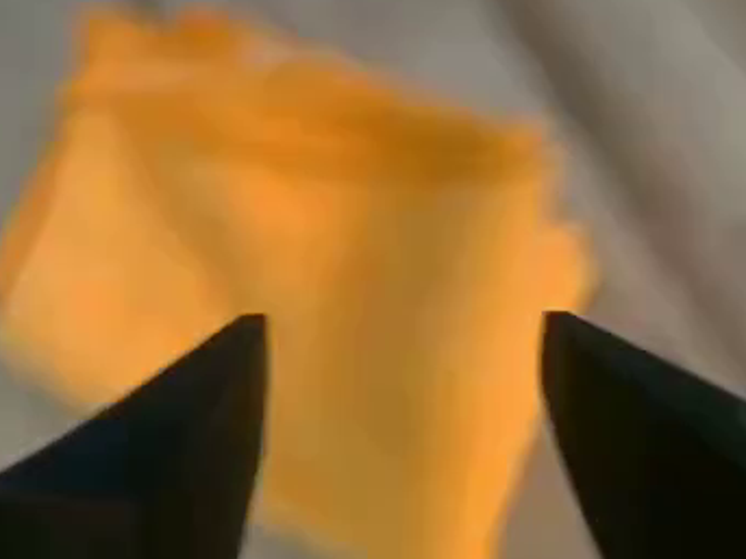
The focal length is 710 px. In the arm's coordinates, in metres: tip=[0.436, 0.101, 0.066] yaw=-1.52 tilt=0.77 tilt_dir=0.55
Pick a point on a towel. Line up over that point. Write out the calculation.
Towel: pixel (288, 283)
Going straight down, the gripper lands at: (506, 377)
Gap right in the picture ≈ -0.058 m
Gap up in the picture ≈ 0.027 m
Picture right, in the arm's axes = (cos(yaw), sin(yaw)) = (cos(-1.52), sin(-1.52)) = (0.051, -0.999)
Picture up, in the arm's axes = (-sin(yaw), cos(yaw)) = (0.999, 0.051)
Move = gap right * picture right + gap up * picture up = -0.058 * (0.051, -0.999) + 0.027 * (0.999, 0.051) = (0.024, 0.059) m
Target = tip + move = (0.436, 0.101) + (0.024, 0.059) = (0.460, 0.160) m
Length of the move = sqrt(0.024^2 + 0.059^2) = 0.064 m
Already lined up (within 0.02 m)? 0.064 >= 0.02, so no
